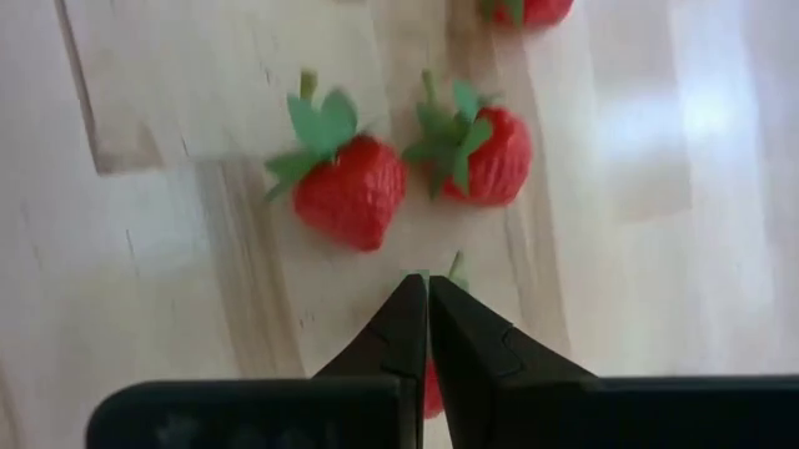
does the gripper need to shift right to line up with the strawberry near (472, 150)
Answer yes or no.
yes
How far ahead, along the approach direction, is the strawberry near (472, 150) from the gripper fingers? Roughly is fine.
~2 cm
